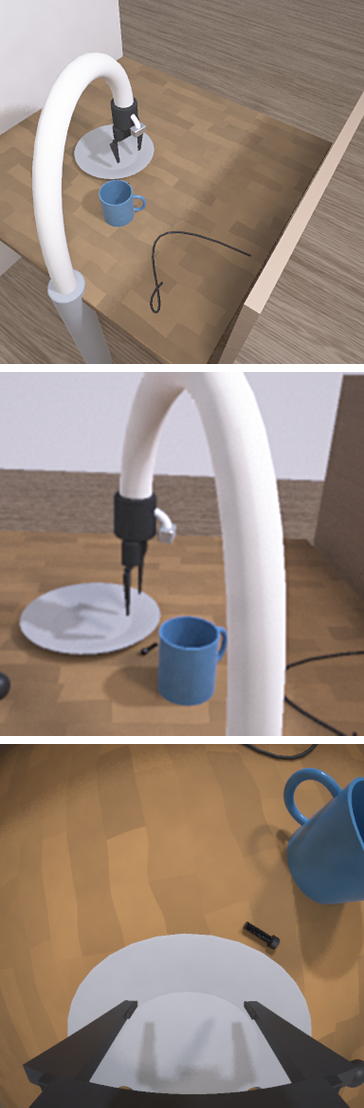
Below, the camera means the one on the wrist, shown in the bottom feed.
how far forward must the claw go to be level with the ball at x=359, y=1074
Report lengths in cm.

1.7 centimeters

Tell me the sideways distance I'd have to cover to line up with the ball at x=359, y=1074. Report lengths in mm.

222 millimeters right

